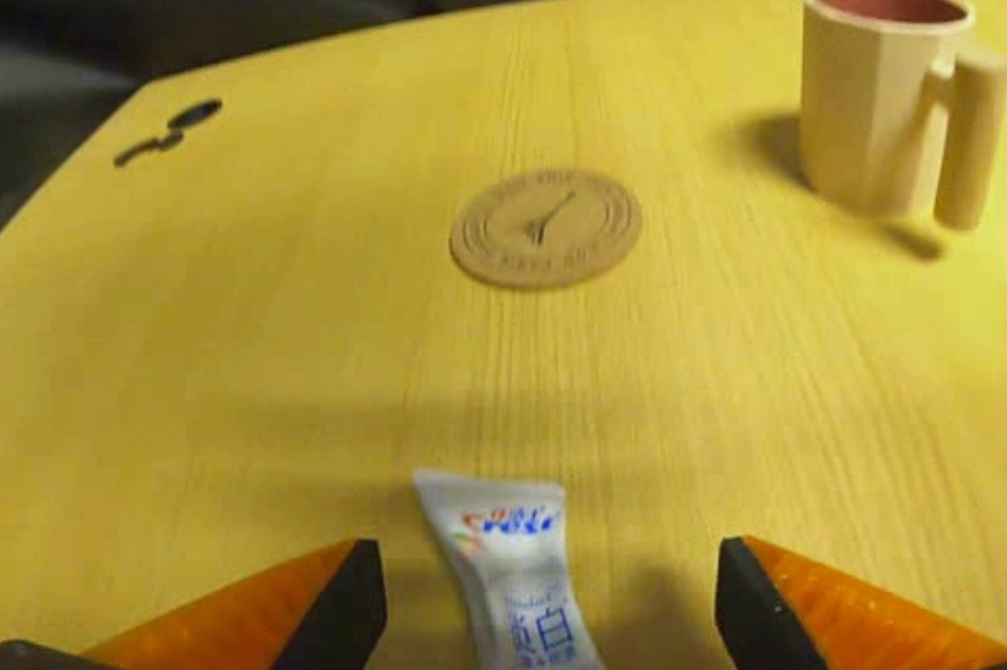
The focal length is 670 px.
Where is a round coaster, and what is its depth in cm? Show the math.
Pixel: (550, 224)
Opposite edges: (453, 228), (639, 228)
Size in pixels = 639 - 453 = 186 px
Actual size ≈ 9.4 cm
Depth = focal length × actual size / size in pixels = 670 × 9.4 / 186 = 33.9 cm
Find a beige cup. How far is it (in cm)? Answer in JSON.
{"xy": [898, 76], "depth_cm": 25.1}
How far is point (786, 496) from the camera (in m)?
0.19
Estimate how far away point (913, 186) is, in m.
0.28
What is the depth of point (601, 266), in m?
0.30
